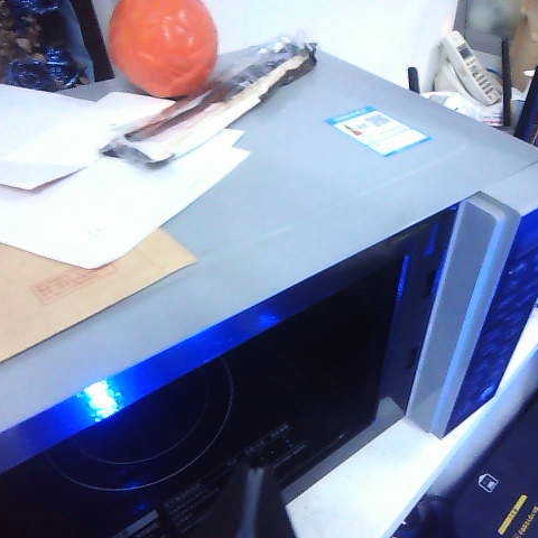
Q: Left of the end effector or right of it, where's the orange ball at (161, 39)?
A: left
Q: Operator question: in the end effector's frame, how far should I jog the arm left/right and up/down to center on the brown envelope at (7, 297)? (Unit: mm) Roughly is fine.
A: 120 to the left, then 38 down
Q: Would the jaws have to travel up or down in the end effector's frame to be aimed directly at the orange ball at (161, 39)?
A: up
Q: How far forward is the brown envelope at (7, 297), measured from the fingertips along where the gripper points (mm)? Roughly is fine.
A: 121
